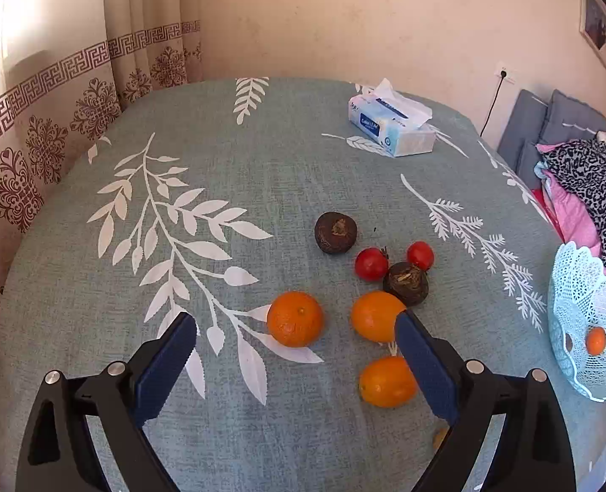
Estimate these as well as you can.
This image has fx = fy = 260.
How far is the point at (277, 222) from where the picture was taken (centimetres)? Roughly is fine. Maybe 25 centimetres.
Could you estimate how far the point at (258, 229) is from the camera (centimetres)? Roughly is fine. Looks like 24 centimetres.
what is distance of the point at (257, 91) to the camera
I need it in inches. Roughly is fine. I'd estimate 16 inches.
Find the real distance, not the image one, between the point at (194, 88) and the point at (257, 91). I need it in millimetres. My estimate is 132 millimetres.
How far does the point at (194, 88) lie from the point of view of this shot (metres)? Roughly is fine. Close to 0.41 metres.
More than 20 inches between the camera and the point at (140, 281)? no
